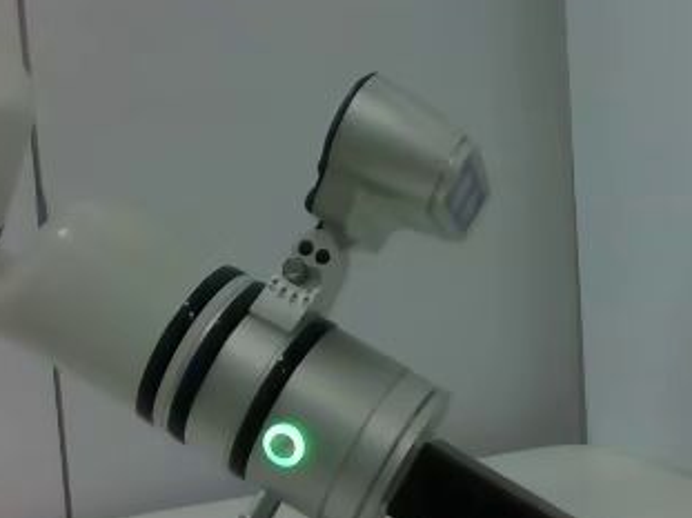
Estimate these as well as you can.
Does pixel (90, 501) lie farther from the camera than pixel (101, 290)?

Yes

Does pixel (575, 1) lie farther from the camera than pixel (346, 445)?

Yes

Does pixel (45, 463) lie farther from the camera than pixel (550, 252)?

No

